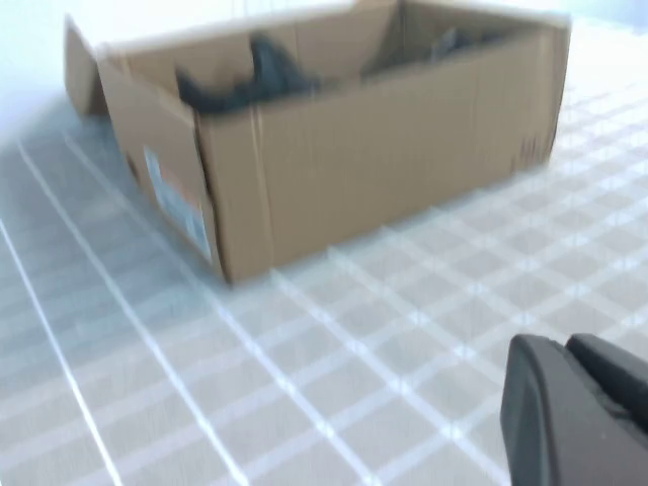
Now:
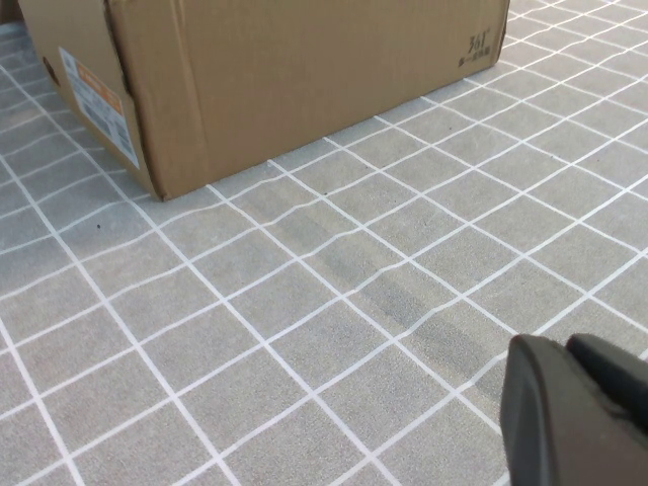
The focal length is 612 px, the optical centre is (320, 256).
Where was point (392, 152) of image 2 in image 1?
[446, 241]
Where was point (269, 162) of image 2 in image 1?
[329, 247]
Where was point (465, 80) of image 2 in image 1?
[517, 173]
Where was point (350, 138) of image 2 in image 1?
[407, 225]
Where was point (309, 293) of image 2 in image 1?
[367, 375]
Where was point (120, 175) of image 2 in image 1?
[192, 258]
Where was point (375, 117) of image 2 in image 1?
[430, 207]
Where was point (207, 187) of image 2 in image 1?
[270, 270]
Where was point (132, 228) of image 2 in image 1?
[201, 307]
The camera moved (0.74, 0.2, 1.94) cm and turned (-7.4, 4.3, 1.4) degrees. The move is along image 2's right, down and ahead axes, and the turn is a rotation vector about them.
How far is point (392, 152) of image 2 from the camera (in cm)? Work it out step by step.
In image 1: (446, 241)
Lens distortion: small
Without the rotation = (446, 241) rotated by (7.4, -4.3, -1.4) degrees = (399, 159)
Parallax in x = 399 − 392 = 7 px, too small to triangulate
Depth ≈ 42.2 cm
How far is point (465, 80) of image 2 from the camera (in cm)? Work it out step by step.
In image 1: (517, 173)
Lens distortion: small
Without the rotation = (517, 173) rotated by (7.4, -4.3, -1.4) degrees = (469, 89)
Parallax in y = 89 − 80 = 9 px, too small to triangulate
Depth ≈ 50.0 cm
